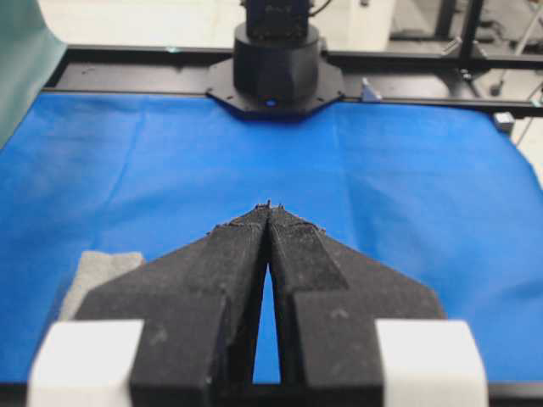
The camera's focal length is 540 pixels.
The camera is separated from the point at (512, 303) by 8.9 centimeters.
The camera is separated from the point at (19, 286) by 9.8 centimeters.
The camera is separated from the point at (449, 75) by 85.5 centimeters.
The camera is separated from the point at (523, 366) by 8.7 centimeters.
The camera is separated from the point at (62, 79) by 82.0 centimeters.
